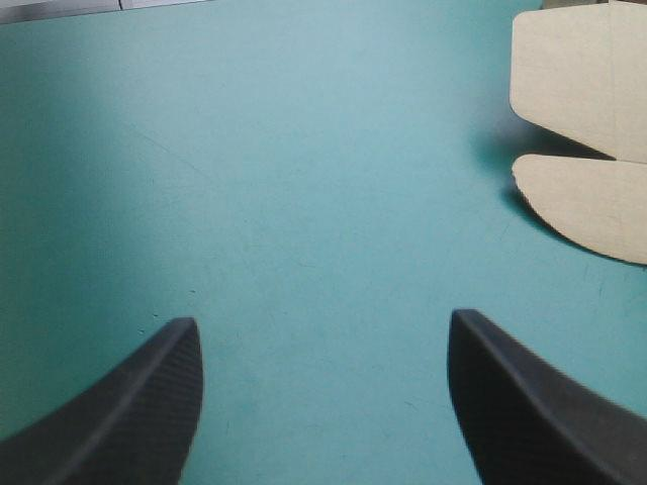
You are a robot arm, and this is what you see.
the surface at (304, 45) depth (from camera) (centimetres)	58.5
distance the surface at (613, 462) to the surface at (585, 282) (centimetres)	36.3
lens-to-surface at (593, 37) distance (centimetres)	40.9
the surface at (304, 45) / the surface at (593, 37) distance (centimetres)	30.2
